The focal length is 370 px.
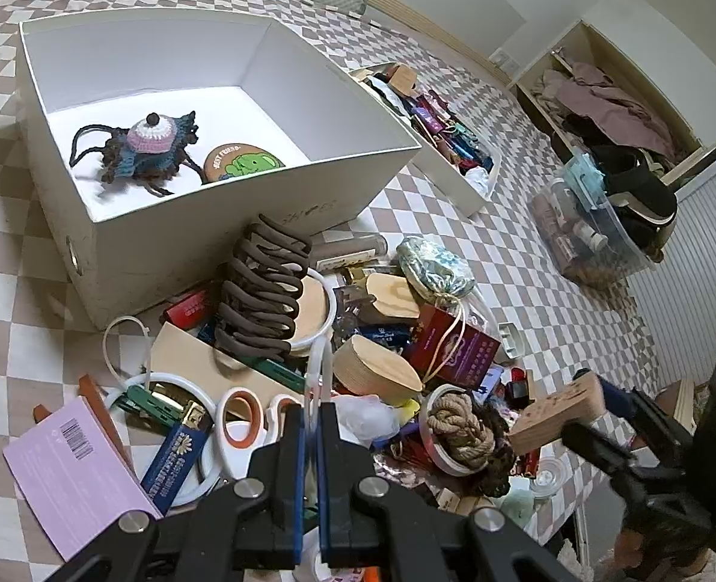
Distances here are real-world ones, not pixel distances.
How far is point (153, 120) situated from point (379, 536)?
31.7 cm

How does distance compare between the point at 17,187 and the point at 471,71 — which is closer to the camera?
the point at 17,187

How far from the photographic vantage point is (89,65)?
9.43 inches

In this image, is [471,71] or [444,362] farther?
[471,71]

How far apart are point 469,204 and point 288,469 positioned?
0.569m

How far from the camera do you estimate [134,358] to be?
0.205 metres

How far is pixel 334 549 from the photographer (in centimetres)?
5.9

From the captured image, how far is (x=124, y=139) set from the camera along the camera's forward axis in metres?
0.242

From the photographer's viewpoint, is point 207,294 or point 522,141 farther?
point 522,141

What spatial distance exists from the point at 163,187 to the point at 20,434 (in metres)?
0.231

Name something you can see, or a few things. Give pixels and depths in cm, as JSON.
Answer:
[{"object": "round green-print badge", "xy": [244, 163], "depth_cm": 34.3}, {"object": "crocheted toy", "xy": [142, 152], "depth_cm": 24.8}, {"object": "white box", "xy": [246, 214], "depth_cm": 21.8}]

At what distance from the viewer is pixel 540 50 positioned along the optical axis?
51.40 inches

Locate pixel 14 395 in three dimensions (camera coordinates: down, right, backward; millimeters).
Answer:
(57, -199, -139)

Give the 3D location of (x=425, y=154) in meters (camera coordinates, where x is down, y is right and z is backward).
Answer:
(-0.218, 0.112, -0.558)

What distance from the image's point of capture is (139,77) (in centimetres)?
30.3

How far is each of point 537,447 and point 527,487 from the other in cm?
21.7

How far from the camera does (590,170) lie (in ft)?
2.196

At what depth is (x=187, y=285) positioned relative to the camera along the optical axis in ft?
0.800
